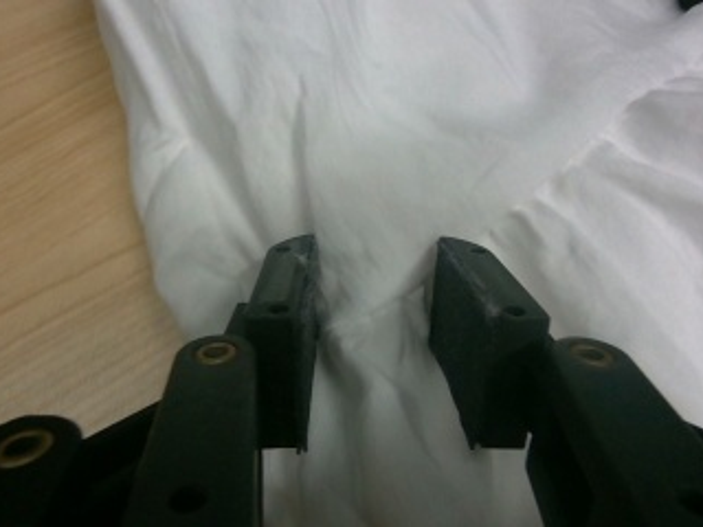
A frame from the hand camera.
Weighing the spot at pixel x=545, y=372 against the spot at pixel x=253, y=185 for camera distance, the nearer is the spot at pixel x=545, y=372.
Along the optical axis, the spot at pixel x=207, y=317 lies beyond the spot at pixel x=192, y=367 by 3.2 cm.
The estimated distance from the spot at pixel x=238, y=473 to the spot at pixel x=207, y=317 is 5.2 cm.
The estimated depth of the spot at pixel x=238, y=473 from the camera is 5.0 cm.
The spot at pixel x=578, y=398 sits 6.2 cm from the camera.
The spot at pixel x=310, y=47 lies at roughly 14.0 cm from the camera.
